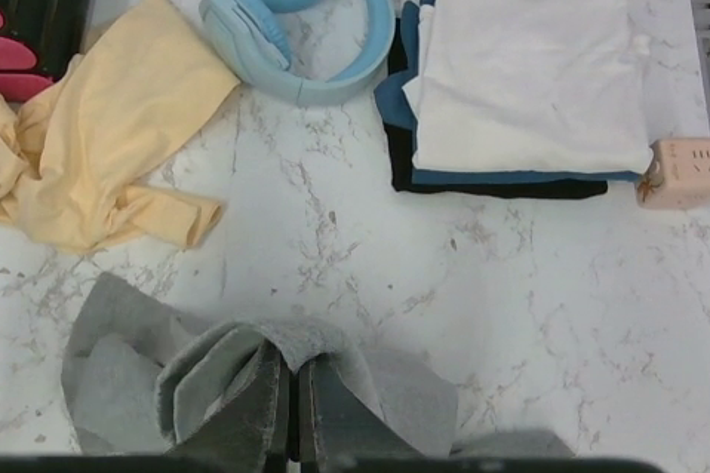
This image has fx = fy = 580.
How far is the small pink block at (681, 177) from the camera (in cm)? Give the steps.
Actual size ≈ 7.1 cm
Edge pixels: (681, 138), (681, 208)
Size in the image = 208 − 138 = 70 px
Depth = focal length × actual size / size in the image = 580 × 7.1 / 70 = 58.8 cm
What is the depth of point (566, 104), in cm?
55.7
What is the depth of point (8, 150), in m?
0.571
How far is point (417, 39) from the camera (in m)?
0.622
